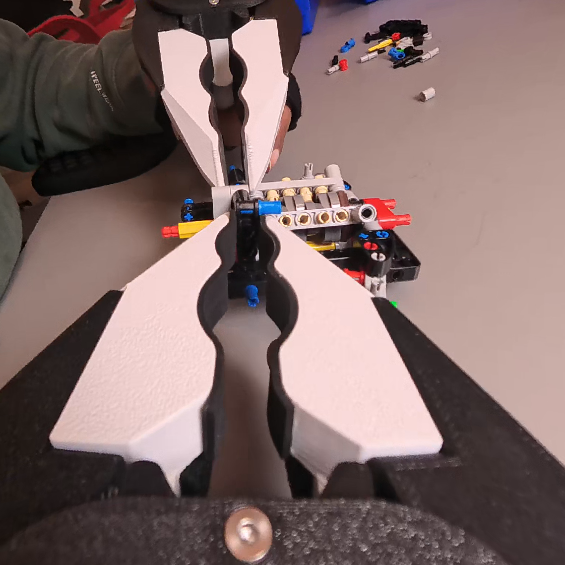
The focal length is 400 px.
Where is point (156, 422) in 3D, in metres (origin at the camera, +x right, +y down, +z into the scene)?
(-0.021, 0.023, 0.067)

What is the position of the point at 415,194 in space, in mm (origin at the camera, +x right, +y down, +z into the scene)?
(77, -54, 239)

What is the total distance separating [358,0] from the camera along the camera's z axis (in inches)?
19.34

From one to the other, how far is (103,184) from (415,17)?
358 mm

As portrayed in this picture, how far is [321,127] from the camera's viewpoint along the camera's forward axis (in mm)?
320

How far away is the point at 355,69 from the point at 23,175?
40.7cm

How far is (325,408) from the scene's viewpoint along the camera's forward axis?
0.072 m

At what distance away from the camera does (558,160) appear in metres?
0.222

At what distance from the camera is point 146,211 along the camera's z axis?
32.2 cm

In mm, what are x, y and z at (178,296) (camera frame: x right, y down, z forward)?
(-25, 3, 92)

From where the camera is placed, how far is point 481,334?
0.175 metres

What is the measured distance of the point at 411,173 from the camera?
0.252m

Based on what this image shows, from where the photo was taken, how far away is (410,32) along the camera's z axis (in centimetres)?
37.0

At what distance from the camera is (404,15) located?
16.35 inches

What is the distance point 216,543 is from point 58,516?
0.067 feet
